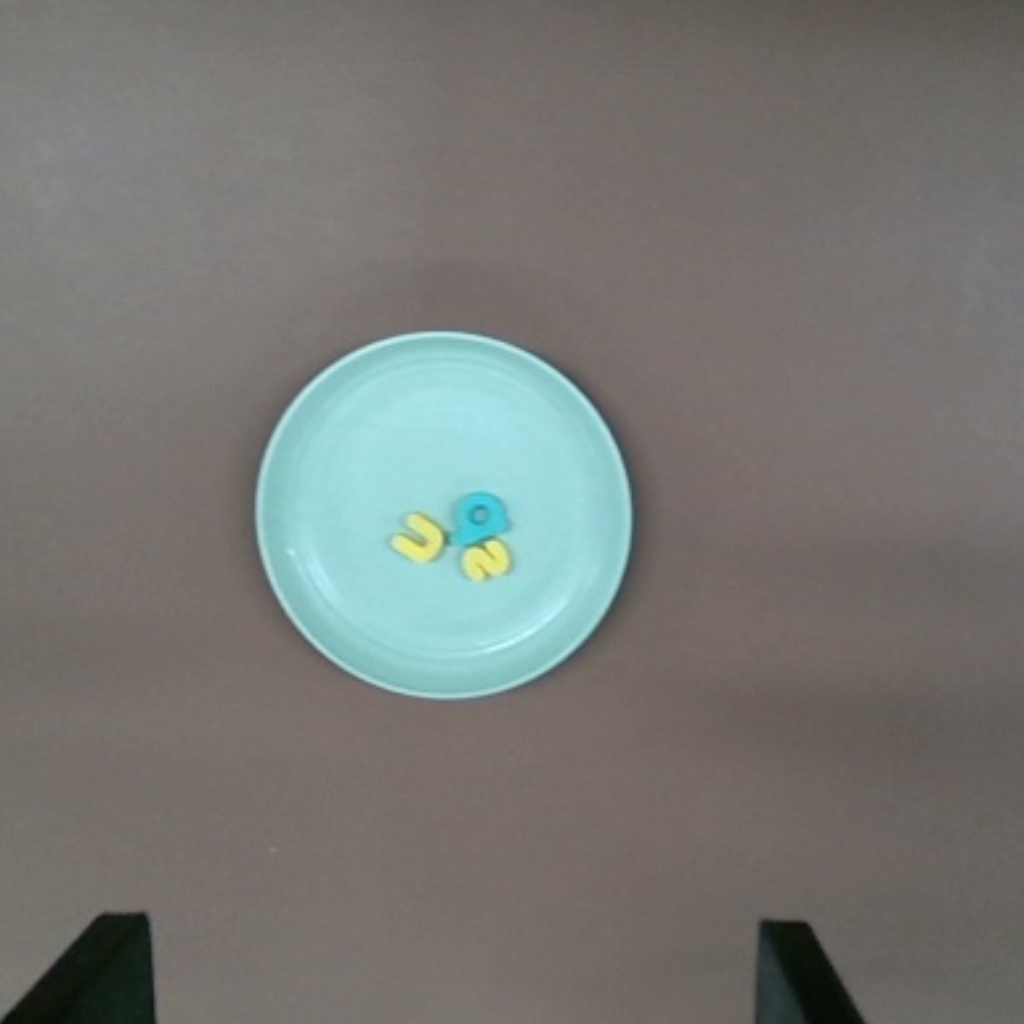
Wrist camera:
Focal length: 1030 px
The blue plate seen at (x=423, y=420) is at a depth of 552 mm.
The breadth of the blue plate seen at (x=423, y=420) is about 199 mm.
